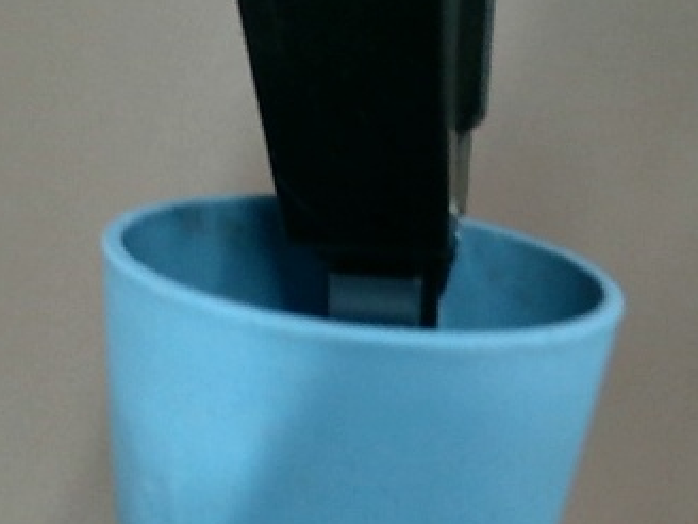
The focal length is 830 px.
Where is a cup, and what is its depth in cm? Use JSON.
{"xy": [341, 490], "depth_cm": 17.7}
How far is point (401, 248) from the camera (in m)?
0.209
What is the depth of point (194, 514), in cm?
18.5
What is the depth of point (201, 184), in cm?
53.5
